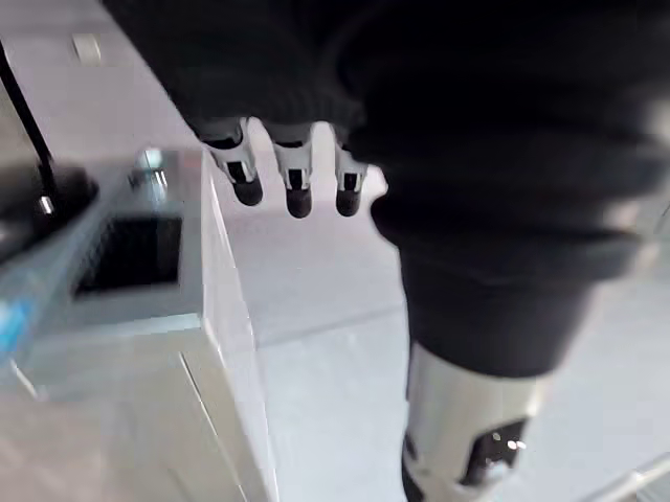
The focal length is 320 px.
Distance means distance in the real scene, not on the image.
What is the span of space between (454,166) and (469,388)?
64 mm

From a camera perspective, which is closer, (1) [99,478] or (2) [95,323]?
(2) [95,323]

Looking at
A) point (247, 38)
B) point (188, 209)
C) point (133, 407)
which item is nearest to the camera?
point (247, 38)

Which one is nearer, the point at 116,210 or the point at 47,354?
the point at 47,354

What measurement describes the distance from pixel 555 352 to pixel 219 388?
26.8 centimetres

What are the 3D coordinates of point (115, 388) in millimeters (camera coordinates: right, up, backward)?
(-168, -92, -233)

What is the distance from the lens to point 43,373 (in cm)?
20.6

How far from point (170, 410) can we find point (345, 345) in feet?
2.057

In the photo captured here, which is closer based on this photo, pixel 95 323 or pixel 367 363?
pixel 95 323

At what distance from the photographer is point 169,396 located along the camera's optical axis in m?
0.256

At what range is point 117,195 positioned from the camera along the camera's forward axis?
308 millimetres

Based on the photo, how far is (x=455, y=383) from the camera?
3.40 inches

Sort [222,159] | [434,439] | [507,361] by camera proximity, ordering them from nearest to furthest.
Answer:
[507,361] < [434,439] < [222,159]

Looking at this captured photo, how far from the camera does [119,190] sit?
314 mm

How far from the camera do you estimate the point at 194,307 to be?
22.1cm

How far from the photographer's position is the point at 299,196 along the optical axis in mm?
216

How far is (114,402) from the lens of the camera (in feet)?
0.783

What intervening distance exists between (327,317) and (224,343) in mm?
681

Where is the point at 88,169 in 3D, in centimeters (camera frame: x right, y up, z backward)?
(-28.1, 10.3, -34.6)

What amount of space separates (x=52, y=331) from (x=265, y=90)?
0.733ft

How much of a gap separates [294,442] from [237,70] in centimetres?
72.2

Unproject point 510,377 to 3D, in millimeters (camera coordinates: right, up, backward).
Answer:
(41, -28, -79)

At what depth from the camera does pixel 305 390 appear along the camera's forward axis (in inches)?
29.54
